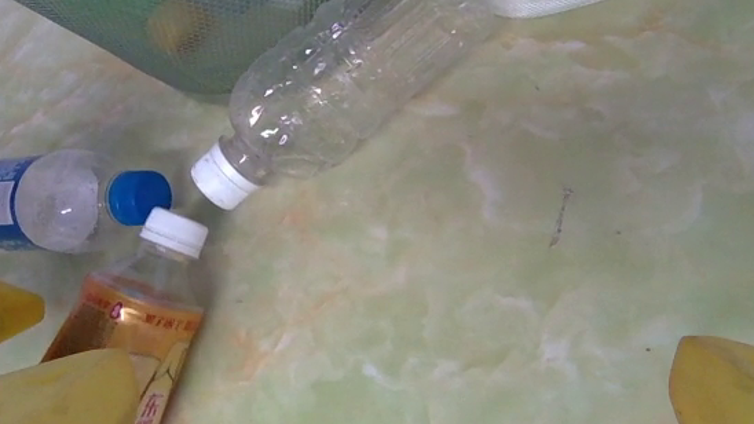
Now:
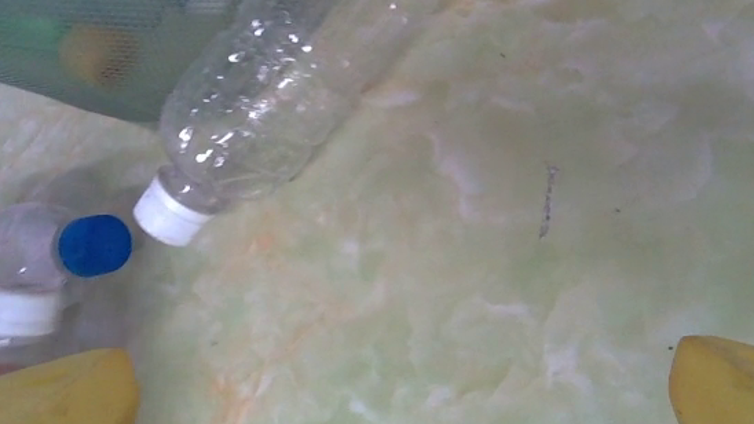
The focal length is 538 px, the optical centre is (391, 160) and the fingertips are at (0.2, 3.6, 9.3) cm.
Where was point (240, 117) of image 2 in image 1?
[306, 104]
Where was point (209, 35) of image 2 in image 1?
[284, 27]
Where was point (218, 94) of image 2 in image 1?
[292, 81]
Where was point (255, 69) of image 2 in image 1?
[328, 65]
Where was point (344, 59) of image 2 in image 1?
[404, 69]
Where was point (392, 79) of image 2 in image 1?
[436, 92]
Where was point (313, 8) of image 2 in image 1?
[386, 22]
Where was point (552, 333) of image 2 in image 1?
[550, 326]
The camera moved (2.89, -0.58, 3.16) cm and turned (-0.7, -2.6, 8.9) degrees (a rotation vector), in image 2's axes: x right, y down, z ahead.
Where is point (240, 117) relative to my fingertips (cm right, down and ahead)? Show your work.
Match in image 1: (306, 104)
Lens distortion: small
Corrected for the turn = (306, 104) rotated by (0.7, 2.6, -8.9) degrees = (323, 110)
Parallax in x = 323 − 240 = 83 px
Pixels from centre = 323 − 391 = -68 px
Depth = (focal length × move right − pixels from centre × move ahead) ÷ parallax = (538 × 2.89 − (-68) × 3.16) ÷ 83 = (1554.82 − (-214.88)) ÷ 83 = 1769.7 ÷ 83 = 21.3 cm
Right of the camera = (x − centre x) × depth ÷ focal length = (240 − 391) × 21.3 ÷ 538 = -6.0 cm
Down from the camera = (y − centre y) × depth ÷ focal length = (117 − 160) × 21.3 ÷ 538 = -1.7 cm
Offset = (right, down, depth) − fingertips = (-6.0, -1.7, 21.3) − (0.2, 3.6, 9.3) = (-6.2, -5.3, 12.0) cm
Would closing now pinch that exact spot? no
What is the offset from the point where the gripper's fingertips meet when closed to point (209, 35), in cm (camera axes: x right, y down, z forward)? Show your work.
Match in image 1: (284, 27)
Lens distortion: small
Corrected for the turn = (284, 27) rotated by (0.7, 2.6, -8.9) degrees = (289, 37)
Parallax in x = 289 − 209 = 80 px
Pixels from centre = 289 − 391 = -102 px
Depth = (focal length × move right − pixels from centre × move ahead) ÷ parallax = (538 × 2.89 − (-102) × 3.16) ÷ 80 = (1554.82 − (-322.32)) ÷ 80 = 1877.14 ÷ 80 = 23.5 cm
Right of the camera = (x − centre x) × depth ÷ focal length = (209 − 391) × 23.5 ÷ 538 = -7.9 cm
Down from the camera = (y − centre y) × depth ÷ focal length = (35 − 160) × 23.5 ÷ 538 = -5.5 cm
Offset = (right, down, depth) − fingertips = (-7.9, -5.5, 23.5) − (0.2, 3.6, 9.3) = (-8.1, -9.1, 14.2) cm
Would closing now pinch that exact spot? no
